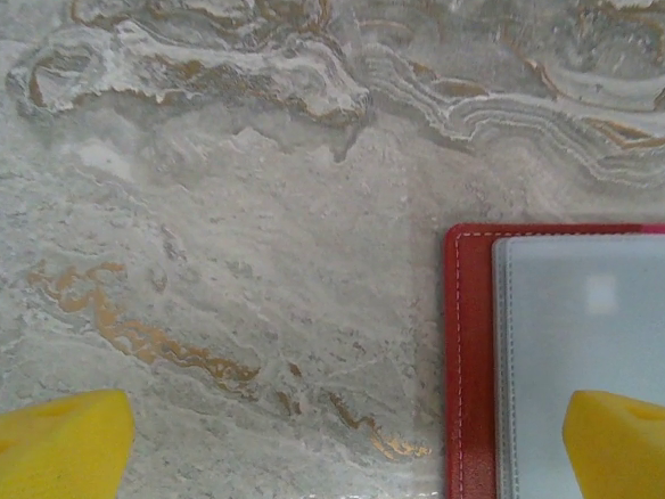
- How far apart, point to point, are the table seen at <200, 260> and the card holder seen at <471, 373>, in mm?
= 84
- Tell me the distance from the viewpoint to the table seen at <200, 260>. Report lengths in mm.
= 130
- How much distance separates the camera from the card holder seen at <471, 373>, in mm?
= 126
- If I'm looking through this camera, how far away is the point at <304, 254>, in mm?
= 131
